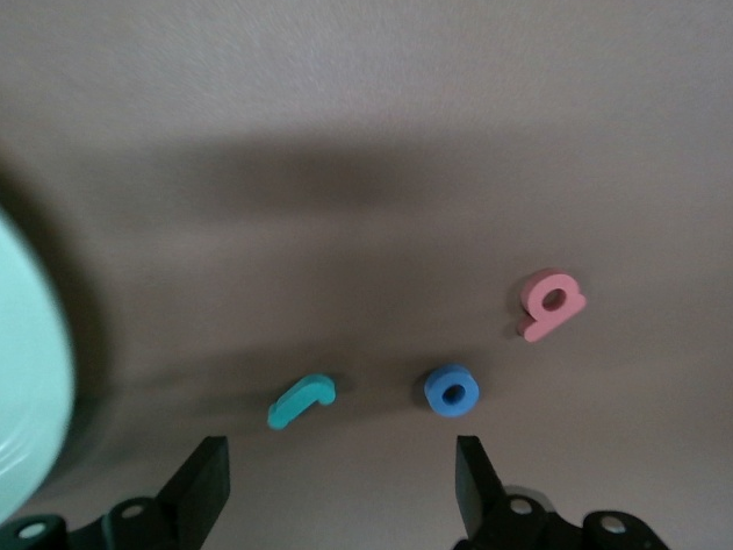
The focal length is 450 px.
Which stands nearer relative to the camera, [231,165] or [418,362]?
[231,165]

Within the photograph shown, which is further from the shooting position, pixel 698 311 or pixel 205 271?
pixel 698 311

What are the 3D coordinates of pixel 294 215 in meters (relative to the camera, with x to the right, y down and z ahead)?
(-0.029, -0.024, 0.181)

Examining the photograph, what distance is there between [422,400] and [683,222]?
0.146 m

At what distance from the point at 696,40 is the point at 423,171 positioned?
4.68 inches

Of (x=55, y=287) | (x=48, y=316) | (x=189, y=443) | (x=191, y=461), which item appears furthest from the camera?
(x=189, y=443)

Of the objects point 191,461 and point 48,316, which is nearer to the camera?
point 191,461

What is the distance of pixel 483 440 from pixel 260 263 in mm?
146

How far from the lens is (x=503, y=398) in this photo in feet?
0.737

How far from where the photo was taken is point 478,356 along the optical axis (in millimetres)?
214

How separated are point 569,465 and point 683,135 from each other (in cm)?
17.6

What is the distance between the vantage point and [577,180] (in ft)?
0.623

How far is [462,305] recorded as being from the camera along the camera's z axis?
204mm

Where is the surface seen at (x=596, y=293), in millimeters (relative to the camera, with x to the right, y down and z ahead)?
(108, 9, 210)

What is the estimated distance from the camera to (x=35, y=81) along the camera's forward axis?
154 millimetres

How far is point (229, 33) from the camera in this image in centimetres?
15.7

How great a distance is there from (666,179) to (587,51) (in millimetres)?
68

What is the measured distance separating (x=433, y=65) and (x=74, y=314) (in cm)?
17.2

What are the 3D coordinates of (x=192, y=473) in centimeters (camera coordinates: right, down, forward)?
(-4.9, 5.6, 12.6)

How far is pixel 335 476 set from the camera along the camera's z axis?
9.00 inches

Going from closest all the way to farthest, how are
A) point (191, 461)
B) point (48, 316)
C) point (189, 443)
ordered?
1. point (191, 461)
2. point (48, 316)
3. point (189, 443)

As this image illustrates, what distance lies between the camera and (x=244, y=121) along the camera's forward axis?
16.7 centimetres

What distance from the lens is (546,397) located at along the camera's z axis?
228 mm
